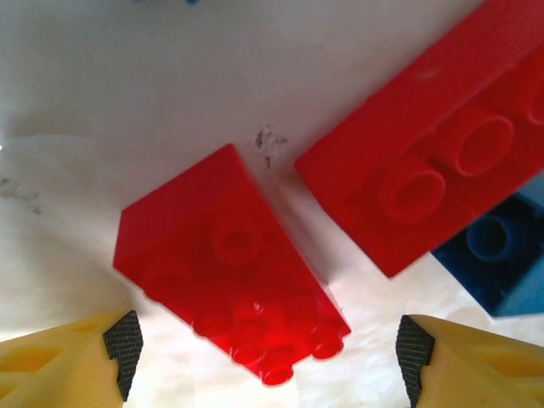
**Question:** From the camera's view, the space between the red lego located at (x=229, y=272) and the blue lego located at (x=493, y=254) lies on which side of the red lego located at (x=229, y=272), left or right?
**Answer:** Right.

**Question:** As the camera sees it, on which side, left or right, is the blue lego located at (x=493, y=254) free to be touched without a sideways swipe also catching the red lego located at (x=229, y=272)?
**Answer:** Right.

